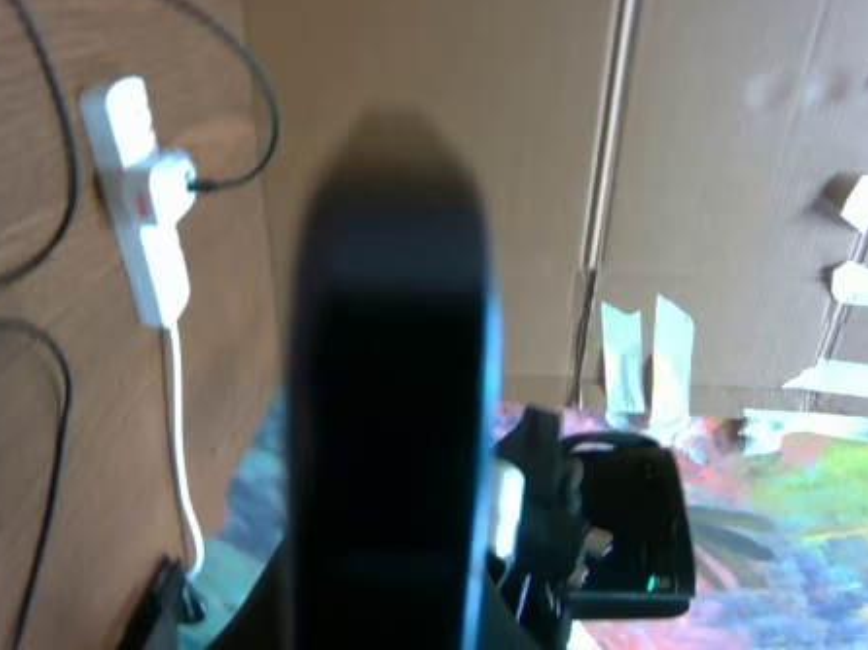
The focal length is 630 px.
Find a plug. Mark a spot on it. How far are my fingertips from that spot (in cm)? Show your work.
Where the fingertips would meet: at (343, 524), depth ~ 9.5 cm
Plug: at (146, 174), depth ~ 46.2 cm
Ahead = object depth - fingertip depth = 46.2 - 9.5 = 36.7 cm
Right of the fingertips ~ -14.7 cm
Down from the fingertips ~ -12.6 cm
Total distance = sqrt(ahead**2 + right**2 + down**2) = sqrt(36.7**2 + (-14.7)**2 + (-12.6)**2) = 41.5 cm
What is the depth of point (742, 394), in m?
0.86
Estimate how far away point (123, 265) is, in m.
0.52
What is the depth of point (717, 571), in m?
1.02
